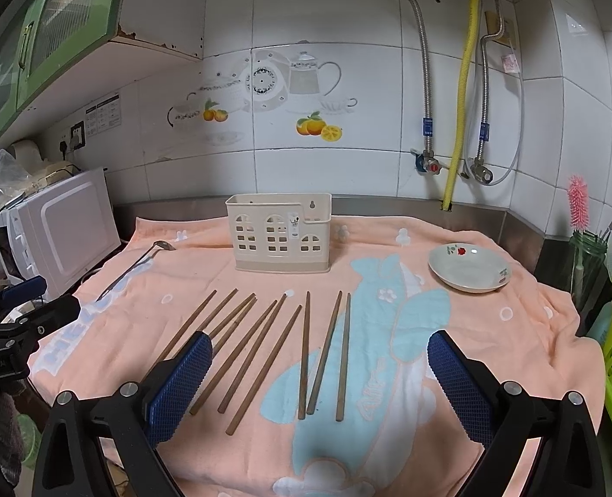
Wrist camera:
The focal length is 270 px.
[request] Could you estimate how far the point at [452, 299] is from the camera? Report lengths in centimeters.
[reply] ~41.8 cm
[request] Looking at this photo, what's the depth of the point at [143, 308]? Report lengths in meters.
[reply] ~0.416 m
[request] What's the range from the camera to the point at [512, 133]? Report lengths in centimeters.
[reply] ~45.8 cm
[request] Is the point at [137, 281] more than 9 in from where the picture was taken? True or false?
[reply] true
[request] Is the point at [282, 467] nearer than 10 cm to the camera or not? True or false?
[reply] false
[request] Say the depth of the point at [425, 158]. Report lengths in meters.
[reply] ~0.509 m
